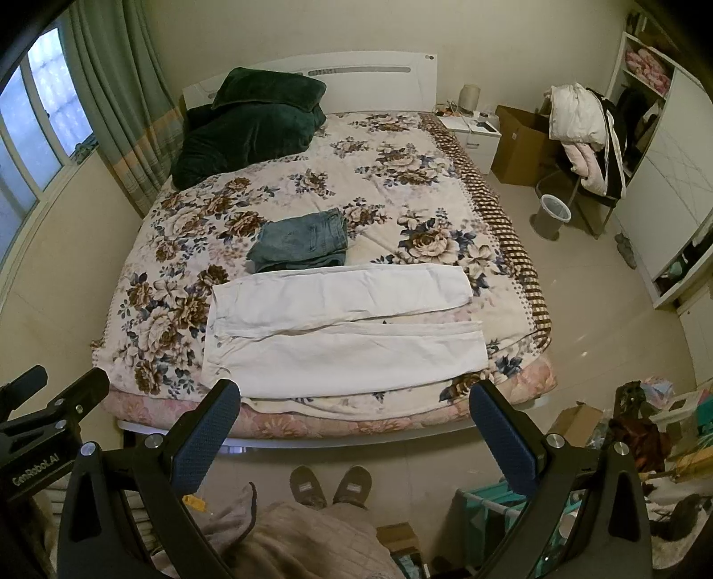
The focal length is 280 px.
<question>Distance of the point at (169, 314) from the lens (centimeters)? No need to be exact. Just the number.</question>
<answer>50</answer>
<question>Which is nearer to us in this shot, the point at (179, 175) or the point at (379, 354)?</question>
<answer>point at (379, 354)</answer>
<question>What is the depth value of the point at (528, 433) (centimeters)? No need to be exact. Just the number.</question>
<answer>7</answer>
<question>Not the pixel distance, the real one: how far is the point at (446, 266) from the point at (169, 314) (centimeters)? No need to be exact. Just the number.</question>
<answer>60</answer>
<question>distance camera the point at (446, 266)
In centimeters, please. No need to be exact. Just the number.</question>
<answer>52</answer>
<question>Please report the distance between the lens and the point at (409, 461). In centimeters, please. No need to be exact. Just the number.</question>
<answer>60</answer>
